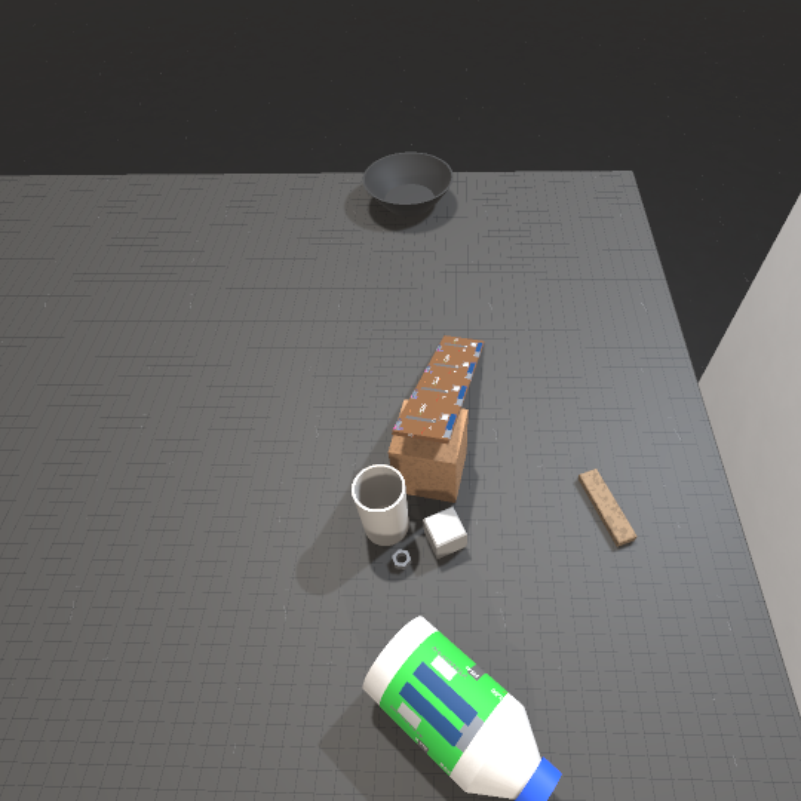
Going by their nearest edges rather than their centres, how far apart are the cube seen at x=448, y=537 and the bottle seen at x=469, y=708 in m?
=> about 0.054 m
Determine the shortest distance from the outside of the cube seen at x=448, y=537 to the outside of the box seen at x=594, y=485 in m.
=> about 0.110 m
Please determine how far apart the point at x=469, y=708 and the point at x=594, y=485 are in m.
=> about 0.210 m
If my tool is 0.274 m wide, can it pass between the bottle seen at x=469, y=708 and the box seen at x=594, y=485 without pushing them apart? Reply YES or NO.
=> NO
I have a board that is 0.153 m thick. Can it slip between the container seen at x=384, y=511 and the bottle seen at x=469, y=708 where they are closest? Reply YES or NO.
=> NO
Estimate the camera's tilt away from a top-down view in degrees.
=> about 37 deg
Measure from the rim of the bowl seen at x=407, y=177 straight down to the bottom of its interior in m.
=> about 0.030 m
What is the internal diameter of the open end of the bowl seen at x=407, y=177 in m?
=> about 0.105 m
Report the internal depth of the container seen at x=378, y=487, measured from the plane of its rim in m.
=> about 0.061 m
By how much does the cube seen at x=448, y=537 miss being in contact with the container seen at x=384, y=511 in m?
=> about 0.013 m
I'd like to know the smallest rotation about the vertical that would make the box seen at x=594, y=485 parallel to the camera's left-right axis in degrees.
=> about 72 deg
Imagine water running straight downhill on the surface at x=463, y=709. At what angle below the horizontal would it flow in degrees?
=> about 0 deg
